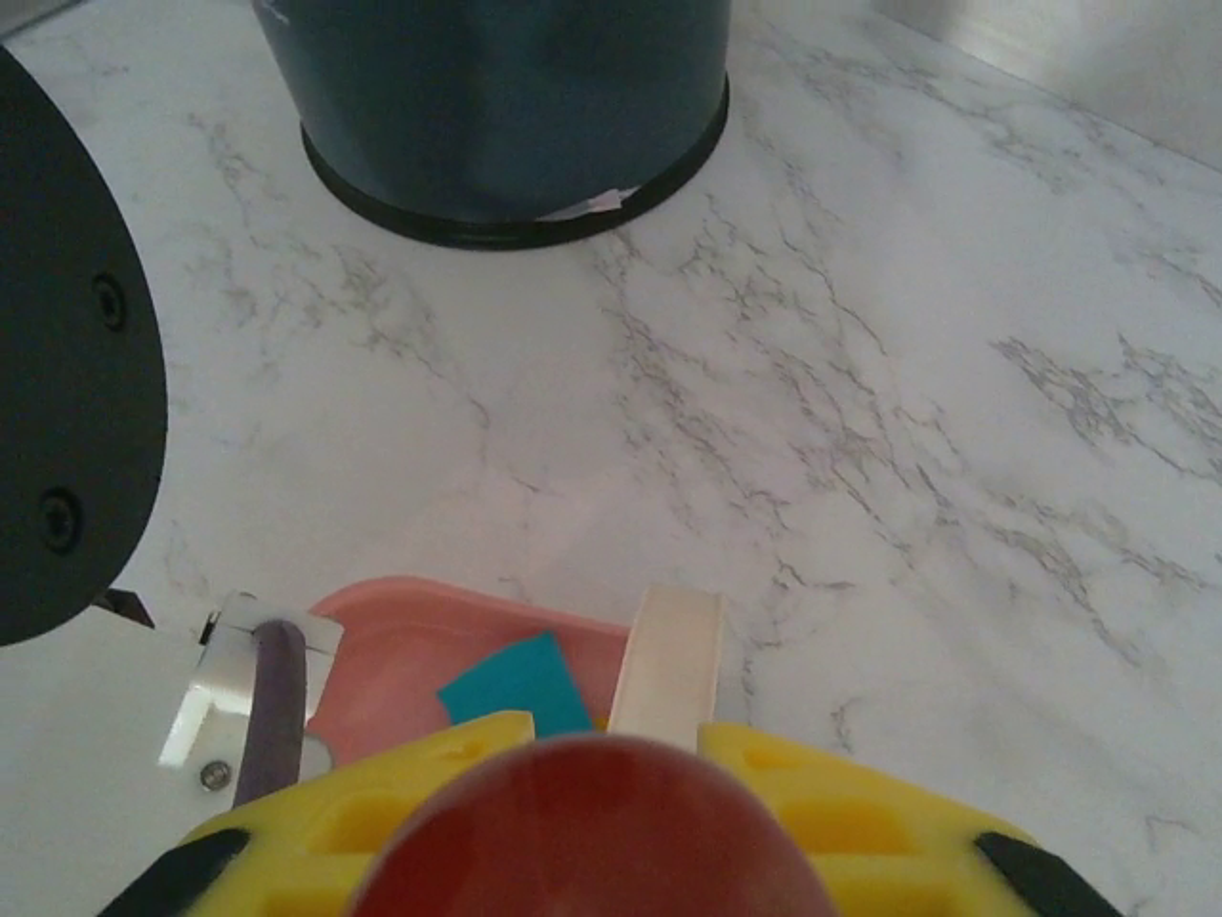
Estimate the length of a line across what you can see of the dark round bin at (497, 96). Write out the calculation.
Actual size: about 21.1 cm
Edges: (300, 125), (724, 125)
Size in the image = 724 - 300 = 424 px
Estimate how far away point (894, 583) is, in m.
0.28
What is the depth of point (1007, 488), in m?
0.30
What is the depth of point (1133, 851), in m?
0.24
